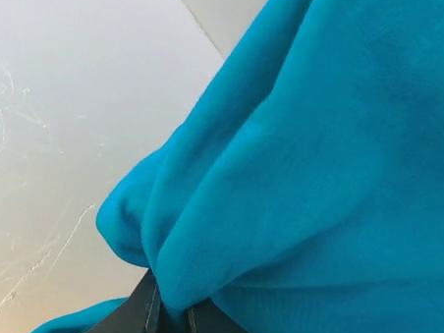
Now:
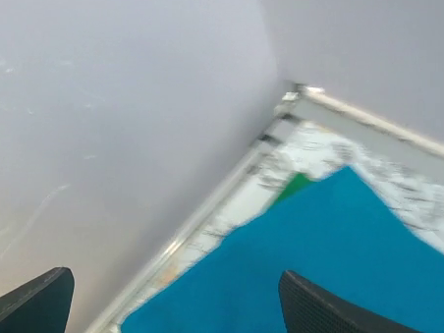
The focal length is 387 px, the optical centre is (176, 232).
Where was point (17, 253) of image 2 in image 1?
[65, 260]
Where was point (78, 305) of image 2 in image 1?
hidden
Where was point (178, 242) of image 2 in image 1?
hidden
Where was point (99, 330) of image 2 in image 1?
hidden
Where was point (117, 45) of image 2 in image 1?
[115, 100]
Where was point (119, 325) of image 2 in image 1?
hidden
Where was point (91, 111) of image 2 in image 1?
[105, 147]
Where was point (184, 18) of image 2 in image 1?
[162, 74]
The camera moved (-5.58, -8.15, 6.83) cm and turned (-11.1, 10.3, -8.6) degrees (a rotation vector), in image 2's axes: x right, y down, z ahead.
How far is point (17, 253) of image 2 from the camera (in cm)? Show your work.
Same point in image 1: (65, 260)
Lens distortion: small
Without the rotation = (65, 260) rotated by (11.1, -10.3, 8.6) degrees = (-14, 160)
Parallax in y = 160 - 253 = -93 px
Pixels from centre = 160 - 232 = -72 px
Depth = (focal length * move down - pixels from centre * move ahead) / parallax = (387 * (-8.15) - (-72) * 6.83) / (-93) = (-3154.05 - (-491.76)) / (-93) = -2662.29 / (-93) = 28.6 cm
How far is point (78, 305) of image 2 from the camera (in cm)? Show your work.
Same point in image 1: hidden, so can't triangulate
Depth ~ 35.6 cm
